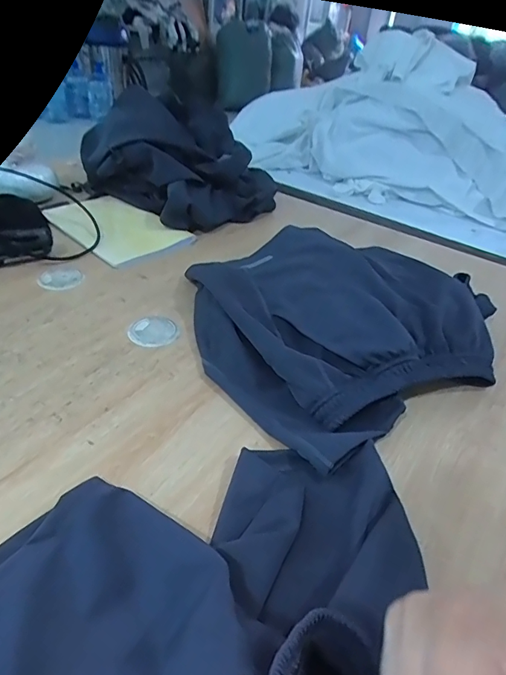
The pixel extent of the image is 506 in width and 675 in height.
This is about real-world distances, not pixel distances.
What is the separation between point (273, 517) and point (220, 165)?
713 millimetres

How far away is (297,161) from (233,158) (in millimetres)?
417

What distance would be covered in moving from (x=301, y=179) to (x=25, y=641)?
1.135m

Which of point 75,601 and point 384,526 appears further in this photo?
point 384,526

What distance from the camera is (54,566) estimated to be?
335mm

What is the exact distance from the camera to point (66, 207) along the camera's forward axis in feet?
2.800

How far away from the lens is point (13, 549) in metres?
0.350

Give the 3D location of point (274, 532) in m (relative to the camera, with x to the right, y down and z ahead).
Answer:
(0.018, 0.160, 0.368)

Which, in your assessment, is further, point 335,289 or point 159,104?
point 159,104

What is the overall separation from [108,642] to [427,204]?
1099 millimetres

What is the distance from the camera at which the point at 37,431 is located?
45.4 cm

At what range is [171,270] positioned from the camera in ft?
2.416

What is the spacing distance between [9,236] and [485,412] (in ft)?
2.276

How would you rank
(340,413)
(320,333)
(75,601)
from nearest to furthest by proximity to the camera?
(75,601) < (340,413) < (320,333)

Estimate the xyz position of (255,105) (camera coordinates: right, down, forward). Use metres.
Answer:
(0.009, -0.776, 1.505)

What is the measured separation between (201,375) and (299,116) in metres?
1.055

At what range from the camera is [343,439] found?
1.515 ft

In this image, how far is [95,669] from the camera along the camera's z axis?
289 millimetres

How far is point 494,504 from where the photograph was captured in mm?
438

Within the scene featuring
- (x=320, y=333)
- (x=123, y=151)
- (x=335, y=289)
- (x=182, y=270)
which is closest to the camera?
(x=320, y=333)

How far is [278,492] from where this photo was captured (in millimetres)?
401

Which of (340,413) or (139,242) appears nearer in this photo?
(340,413)

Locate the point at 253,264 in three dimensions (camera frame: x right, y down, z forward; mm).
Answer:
(0, -111, 677)
